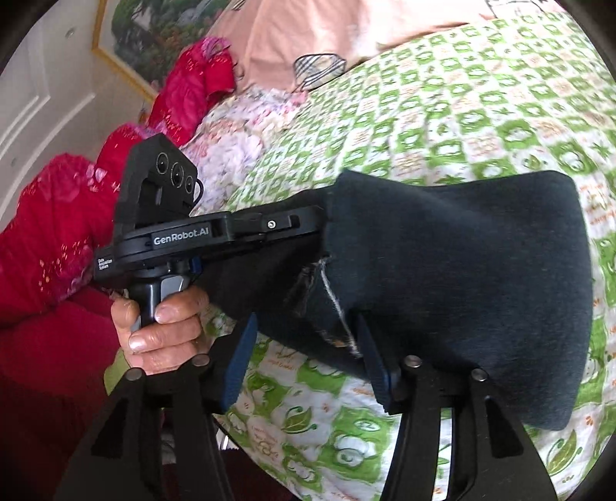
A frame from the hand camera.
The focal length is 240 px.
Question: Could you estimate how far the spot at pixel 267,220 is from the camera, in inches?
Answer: 5.3

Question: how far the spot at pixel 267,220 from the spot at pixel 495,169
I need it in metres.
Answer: 0.174

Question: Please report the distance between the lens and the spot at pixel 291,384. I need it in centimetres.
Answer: 14.8

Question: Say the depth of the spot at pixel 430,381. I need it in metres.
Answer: 0.063

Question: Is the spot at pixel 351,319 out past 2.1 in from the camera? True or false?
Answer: true

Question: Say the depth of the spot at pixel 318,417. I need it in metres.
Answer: 0.121

